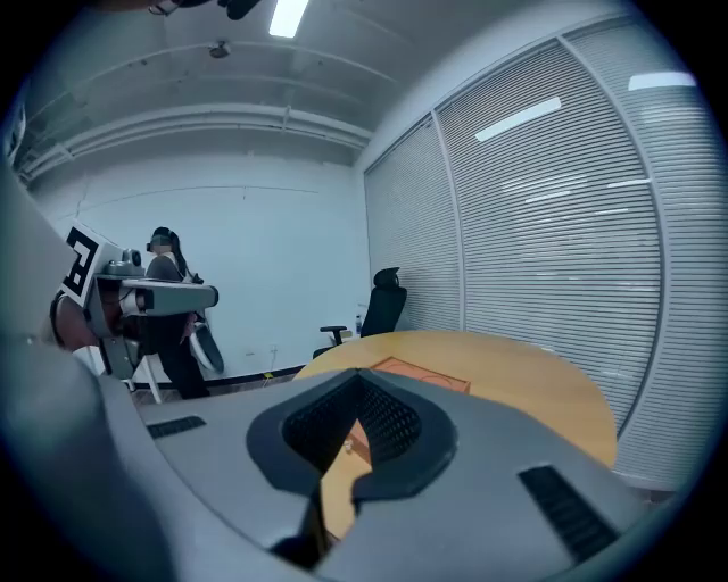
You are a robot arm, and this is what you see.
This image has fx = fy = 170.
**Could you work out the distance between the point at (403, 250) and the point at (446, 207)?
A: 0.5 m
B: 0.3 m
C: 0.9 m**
A

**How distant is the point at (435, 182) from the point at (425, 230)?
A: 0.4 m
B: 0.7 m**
A

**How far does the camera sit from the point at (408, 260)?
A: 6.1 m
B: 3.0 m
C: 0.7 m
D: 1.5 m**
D

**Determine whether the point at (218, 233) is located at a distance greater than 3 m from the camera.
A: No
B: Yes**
A

